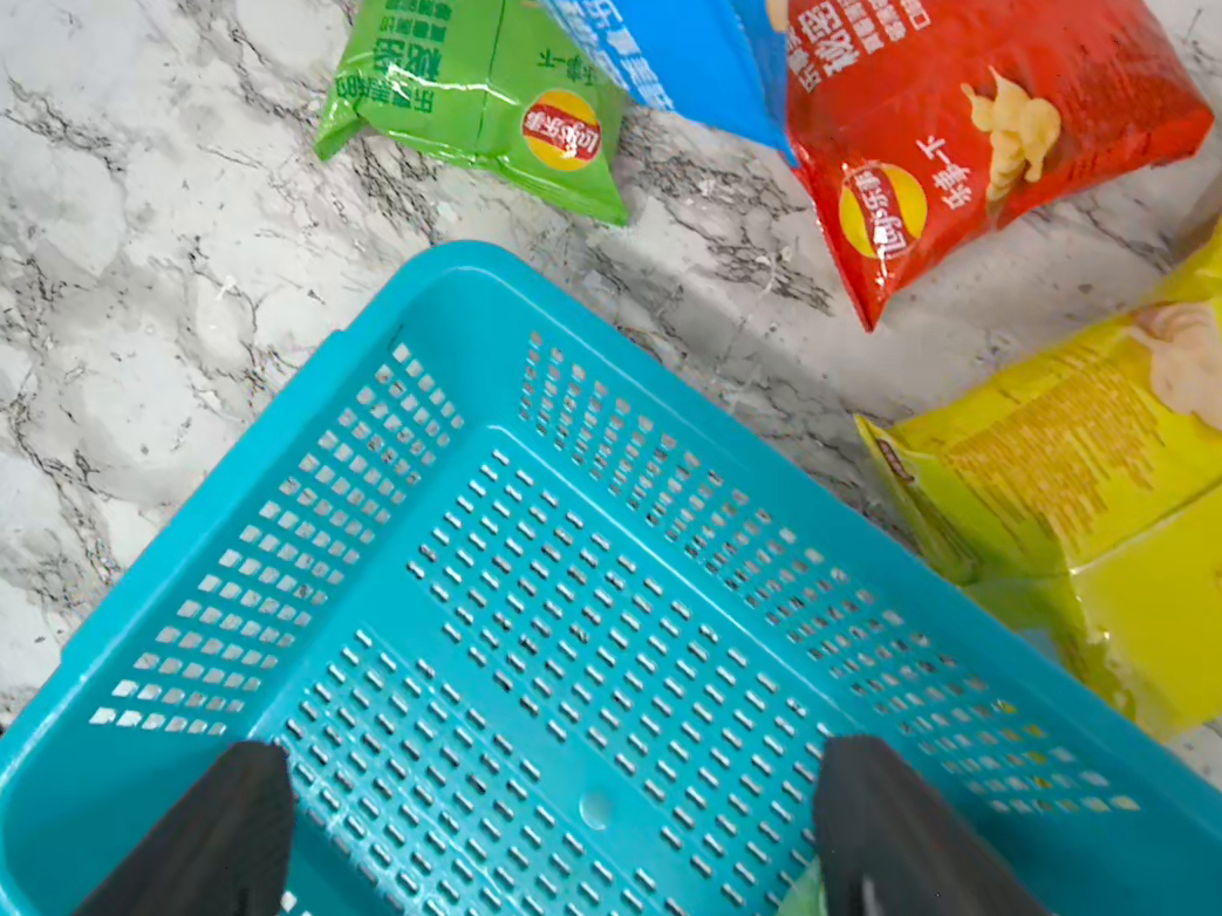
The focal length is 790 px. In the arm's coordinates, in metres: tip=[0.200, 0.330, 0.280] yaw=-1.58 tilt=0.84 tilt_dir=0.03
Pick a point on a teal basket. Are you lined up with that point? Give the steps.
Teal basket: at (499, 579)
Where the gripper would land, going straight down: (563, 709)
Gap right in the picture ~ -0.028 m
Gap up in the picture ~ 0.052 m
Picture right, in the arm's axes = (cos(yaw), sin(yaw)) = (cos(-1.58), sin(-1.58)) = (-0.009, -1.000)
Picture up, in the arm's axes = (-sin(yaw), cos(yaw)) = (1.000, -0.009)
Move = gap right * picture right + gap up * picture up = -0.028 * (-0.009, -1.000) + 0.052 * (1.000, -0.009) = (0.052, 0.028) m
Target = tip + move = (0.200, 0.330) + (0.052, 0.028) = (0.252, 0.358) m
Length of the move = sqrt(0.052**2 + 0.028**2) = 0.059 m
Lined up (within 0.02 m)? 0.059 >= 0.02, so no
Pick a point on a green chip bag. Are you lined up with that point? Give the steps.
Green chip bag: at (469, 76)
Where the gripper would land, going straight down: (563, 709)
Gap right in the picture ~ -0.042 m
Gap up in the picture ~ 0.258 m
Picture right, in the arm's axes = (cos(yaw), sin(yaw)) = (cos(-1.58), sin(-1.58)) = (-0.009, -1.000)
Picture up, in the arm's axes = (-sin(yaw), cos(yaw)) = (1.000, -0.009)
Move = gap right * picture right + gap up * picture up = -0.042 * (-0.009, -1.000) + 0.258 * (1.000, -0.009) = (0.258, 0.040) m
Target = tip + move = (0.200, 0.330) + (0.258, 0.040) = (0.458, 0.370) m
Length of the move = sqrt(0.258**2 + 0.040**2) = 0.261 m
Lined up (within 0.02 m)? 0.261 >= 0.02, so no
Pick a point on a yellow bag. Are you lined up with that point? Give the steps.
Yellow bag: at (1172, 497)
Where the gripper would land, going straight down: (563, 709)
Gap right in the picture ~ 0.231 m
Gap up in the picture ~ 0.074 m
Picture right, in the arm's axes = (cos(yaw), sin(yaw)) = (cos(-1.58), sin(-1.58)) = (-0.009, -1.000)
Picture up, in the arm's axes = (-sin(yaw), cos(yaw)) = (1.000, -0.009)
Move = gap right * picture right + gap up * picture up = 0.231 * (-0.009, -1.000) + 0.074 * (1.000, -0.009) = (0.072, -0.232) m
Target = tip + move = (0.200, 0.330) + (0.072, -0.232) = (0.272, 0.098) m
Length of the move = sqrt(0.072**2 + (-0.232)**2) = 0.243 m
Lined up (within 0.02 m)? 0.243 >= 0.02, so no
